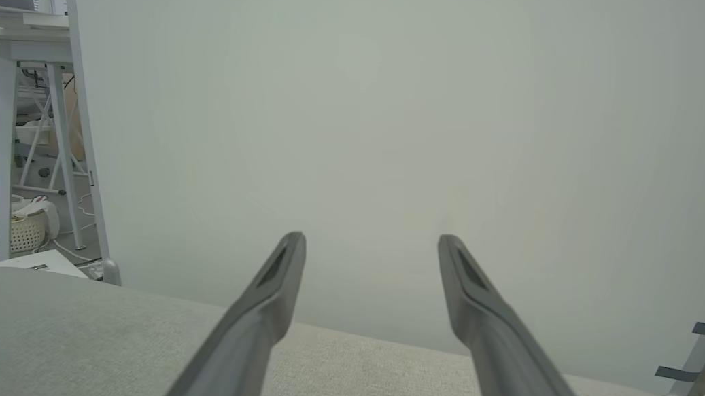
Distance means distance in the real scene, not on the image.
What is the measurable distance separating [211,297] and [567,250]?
0.614m

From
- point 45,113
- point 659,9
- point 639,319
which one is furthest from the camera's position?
point 45,113

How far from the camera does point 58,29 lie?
0.698m

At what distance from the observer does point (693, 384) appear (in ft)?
1.623

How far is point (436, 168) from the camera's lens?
48.7 centimetres

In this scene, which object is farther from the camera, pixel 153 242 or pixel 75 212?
pixel 75 212

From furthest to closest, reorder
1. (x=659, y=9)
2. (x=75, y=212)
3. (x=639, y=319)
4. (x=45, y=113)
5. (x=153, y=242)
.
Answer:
1. (x=45, y=113)
2. (x=75, y=212)
3. (x=153, y=242)
4. (x=639, y=319)
5. (x=659, y=9)

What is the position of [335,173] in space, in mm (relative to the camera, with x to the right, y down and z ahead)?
(-26, -38, 521)

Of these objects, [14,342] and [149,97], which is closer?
[14,342]

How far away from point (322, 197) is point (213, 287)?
28.8cm

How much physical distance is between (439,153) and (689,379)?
549 millimetres

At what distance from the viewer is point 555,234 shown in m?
0.475

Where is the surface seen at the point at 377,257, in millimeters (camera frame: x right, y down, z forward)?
(41, 97, 539)

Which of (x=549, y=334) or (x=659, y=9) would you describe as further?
(x=549, y=334)

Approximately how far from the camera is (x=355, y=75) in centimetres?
48.0

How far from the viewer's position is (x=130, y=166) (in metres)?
0.603

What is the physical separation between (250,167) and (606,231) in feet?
1.779

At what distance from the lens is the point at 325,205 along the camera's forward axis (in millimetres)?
537

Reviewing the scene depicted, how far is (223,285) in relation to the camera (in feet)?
2.037

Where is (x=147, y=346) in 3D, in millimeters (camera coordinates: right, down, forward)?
(-216, 157, 346)

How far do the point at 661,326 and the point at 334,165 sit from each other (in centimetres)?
55.7

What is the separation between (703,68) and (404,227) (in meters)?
0.427

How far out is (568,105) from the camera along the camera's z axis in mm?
434
